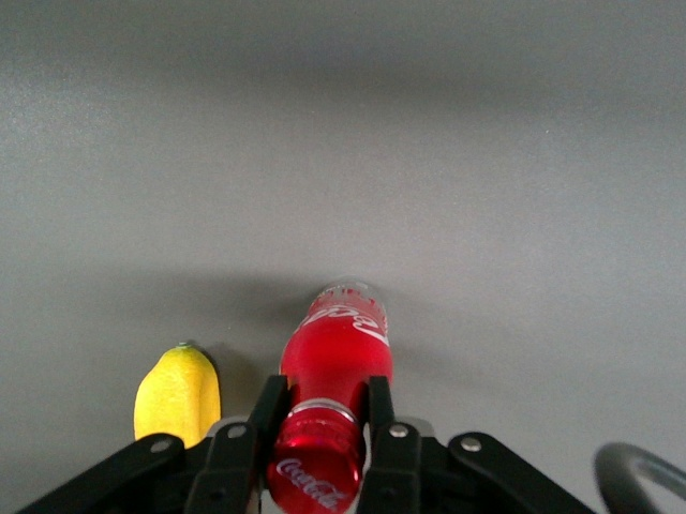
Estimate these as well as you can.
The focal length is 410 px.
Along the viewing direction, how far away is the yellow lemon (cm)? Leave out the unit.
24.6
